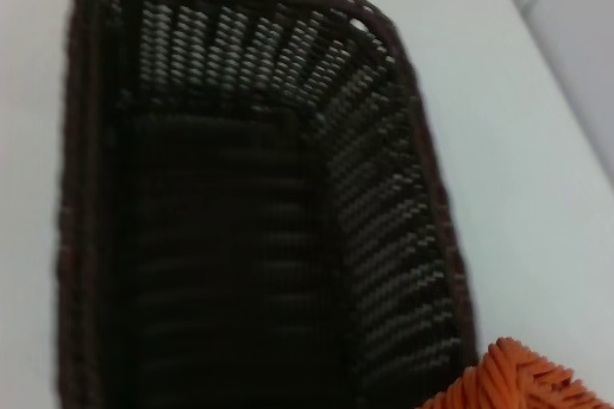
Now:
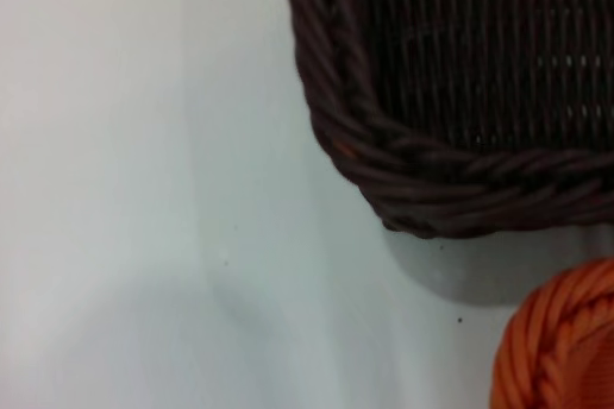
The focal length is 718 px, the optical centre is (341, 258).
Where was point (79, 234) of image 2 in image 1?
out of view
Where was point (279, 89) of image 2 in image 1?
[54, 366]
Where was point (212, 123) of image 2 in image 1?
out of view
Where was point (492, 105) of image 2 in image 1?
[206, 378]
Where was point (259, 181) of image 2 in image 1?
out of view
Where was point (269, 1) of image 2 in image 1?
[52, 303]
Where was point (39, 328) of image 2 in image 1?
out of view
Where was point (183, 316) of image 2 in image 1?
out of view
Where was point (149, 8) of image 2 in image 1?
out of view
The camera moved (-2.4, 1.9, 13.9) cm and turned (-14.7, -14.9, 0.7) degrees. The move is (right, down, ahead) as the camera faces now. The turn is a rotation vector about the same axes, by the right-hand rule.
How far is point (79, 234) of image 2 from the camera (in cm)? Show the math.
In image 1: out of view, so can't triangulate
Depth by eye: about 24.8 cm
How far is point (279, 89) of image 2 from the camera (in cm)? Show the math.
In image 1: (54, 366)
Lens distortion: small
Without the rotation = (54, 366) rotated by (14.7, 14.9, -0.7) degrees = (256, 181)
Shift in y = 181 - 89 = 92 px
Pixels from centre = 181 - 258 = -77 px
Depth = (focal length * move down - pixels from centre * move ahead) / shift = (718 * 1.9 - (-77) * 13.9) / 92 = (1364.2 - (-1070.3)) / 92 = 2434.5 / 92 = 26.5 cm
